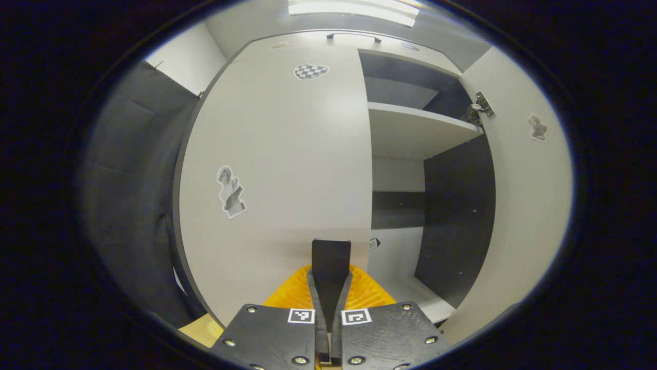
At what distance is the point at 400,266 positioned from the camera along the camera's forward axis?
1.508 feet

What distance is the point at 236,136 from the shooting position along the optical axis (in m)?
0.198

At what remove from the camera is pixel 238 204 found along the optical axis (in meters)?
0.185

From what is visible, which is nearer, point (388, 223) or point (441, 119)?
point (441, 119)

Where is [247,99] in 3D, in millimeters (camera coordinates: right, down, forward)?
(-131, -162, 207)

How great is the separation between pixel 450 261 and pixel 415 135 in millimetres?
369

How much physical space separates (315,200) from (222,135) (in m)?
0.182

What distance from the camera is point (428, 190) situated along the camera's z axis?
0.457 m

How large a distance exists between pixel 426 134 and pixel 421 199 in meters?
0.284

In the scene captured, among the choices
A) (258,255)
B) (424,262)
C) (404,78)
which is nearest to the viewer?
(258,255)

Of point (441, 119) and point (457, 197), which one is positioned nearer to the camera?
point (441, 119)

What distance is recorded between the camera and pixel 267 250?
17.8cm

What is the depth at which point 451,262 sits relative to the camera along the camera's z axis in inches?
11.43

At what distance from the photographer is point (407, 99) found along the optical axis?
1.246 feet

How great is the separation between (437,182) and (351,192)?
1.214 ft

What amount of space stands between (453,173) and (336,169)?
34.0 centimetres

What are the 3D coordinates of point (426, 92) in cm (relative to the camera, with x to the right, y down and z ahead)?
(27.1, -29.8, 31.9)

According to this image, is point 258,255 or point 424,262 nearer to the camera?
point 258,255

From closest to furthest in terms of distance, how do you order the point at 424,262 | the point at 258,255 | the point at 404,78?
the point at 258,255 → the point at 404,78 → the point at 424,262

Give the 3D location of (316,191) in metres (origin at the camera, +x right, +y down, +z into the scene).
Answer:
(-0.013, 0.005, 0.184)

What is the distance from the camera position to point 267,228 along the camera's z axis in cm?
18.1

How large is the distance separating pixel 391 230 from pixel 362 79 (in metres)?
0.463

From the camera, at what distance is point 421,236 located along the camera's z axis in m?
0.466
